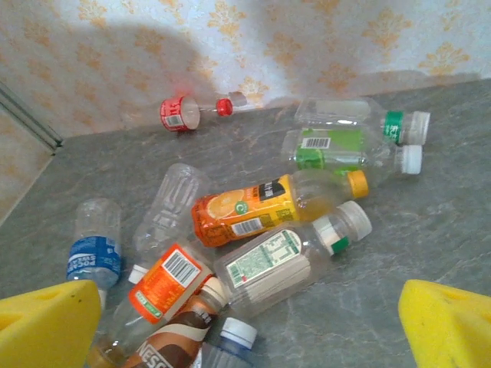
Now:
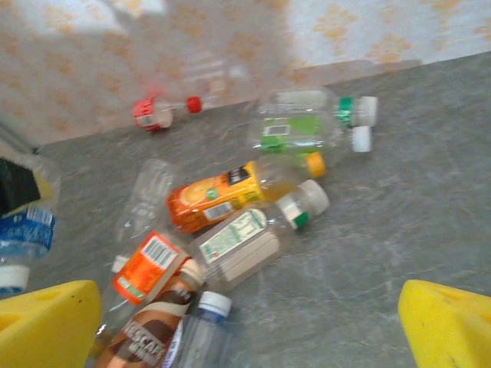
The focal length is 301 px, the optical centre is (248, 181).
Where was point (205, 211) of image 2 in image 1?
[232, 226]
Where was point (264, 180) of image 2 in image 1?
[300, 198]
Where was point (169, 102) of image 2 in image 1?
[198, 103]
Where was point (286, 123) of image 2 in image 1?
[326, 136]
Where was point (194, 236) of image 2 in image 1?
[219, 252]
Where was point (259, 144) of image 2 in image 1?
[295, 156]
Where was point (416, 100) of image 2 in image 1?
[474, 119]
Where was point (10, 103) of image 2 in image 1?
[38, 94]
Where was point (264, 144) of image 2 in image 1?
[301, 157]
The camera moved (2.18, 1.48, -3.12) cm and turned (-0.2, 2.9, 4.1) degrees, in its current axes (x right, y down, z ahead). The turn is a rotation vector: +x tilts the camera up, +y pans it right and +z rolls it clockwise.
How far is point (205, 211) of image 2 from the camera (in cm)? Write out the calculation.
Same point in image 1: (232, 226)
Lens distortion: small
With the camera's turn undone = (232, 226) rotated by (0.2, -2.9, -4.1) degrees = (220, 227)
Parallax in y = 227 - 211 = 16 px
Pixels from centre = 227 - 181 = 46 px
Depth = (focal length * move down - pixels from centre * move ahead) / parallax = (301 * 1.48 - 46 * (-3.12)) / 16 = (445.48 - (-143.52)) / 16 = 589 / 16 = 36.8 cm
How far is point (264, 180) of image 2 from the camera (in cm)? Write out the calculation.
Same point in image 1: (300, 198)
Lens distortion: small
With the camera's turn undone = (300, 198) rotated by (0.2, -2.9, -4.1) degrees = (285, 194)
Parallax in x = 285 - 264 = 21 px
Pixels from centre = 285 - 248 = 37 px
Depth = (focal length * move right - pixels from centre * move ahead) / parallax = (301 * 2.18 - 37 * (-3.12)) / 21 = (656.18 - (-115.44)) / 21 = 771.62 / 21 = 36.7 cm
